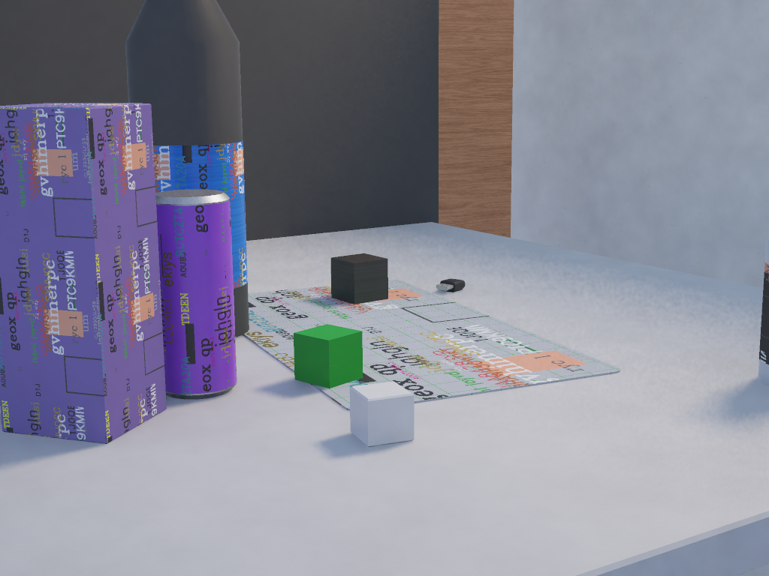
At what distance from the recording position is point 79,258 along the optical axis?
0.622 m

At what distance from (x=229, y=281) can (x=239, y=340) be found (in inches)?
6.36

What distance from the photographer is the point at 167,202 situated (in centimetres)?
69.9

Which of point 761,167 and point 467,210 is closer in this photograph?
point 761,167

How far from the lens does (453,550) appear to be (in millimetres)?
498

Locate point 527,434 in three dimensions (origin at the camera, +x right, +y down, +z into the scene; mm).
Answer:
(85, 87, 652)

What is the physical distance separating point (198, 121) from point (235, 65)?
56 mm

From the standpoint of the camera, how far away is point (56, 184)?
61.8 cm

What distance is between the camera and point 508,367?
78.9 cm

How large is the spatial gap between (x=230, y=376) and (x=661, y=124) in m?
0.808

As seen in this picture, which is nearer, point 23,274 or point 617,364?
point 23,274

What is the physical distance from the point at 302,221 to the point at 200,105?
0.586 m

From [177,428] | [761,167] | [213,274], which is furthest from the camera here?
[761,167]

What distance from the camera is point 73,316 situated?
24.85 inches

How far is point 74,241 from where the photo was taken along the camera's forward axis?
2.038 ft

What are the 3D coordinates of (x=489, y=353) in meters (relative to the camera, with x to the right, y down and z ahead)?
(0.079, 0.049, 0.828)

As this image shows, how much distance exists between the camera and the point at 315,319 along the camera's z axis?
3.092 feet

